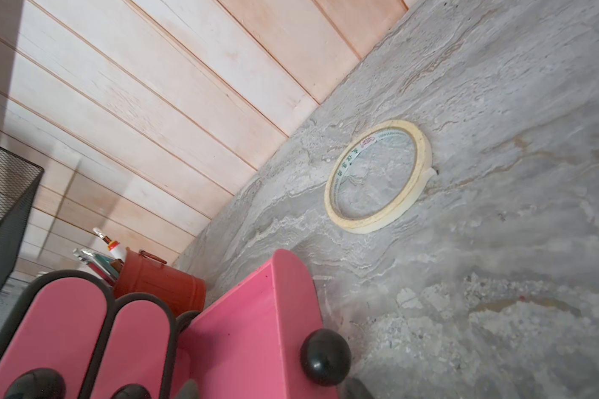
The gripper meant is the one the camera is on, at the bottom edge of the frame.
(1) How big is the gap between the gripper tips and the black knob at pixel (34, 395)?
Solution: 6.6 inches
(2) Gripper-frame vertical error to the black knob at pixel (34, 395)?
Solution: 2.7 inches down
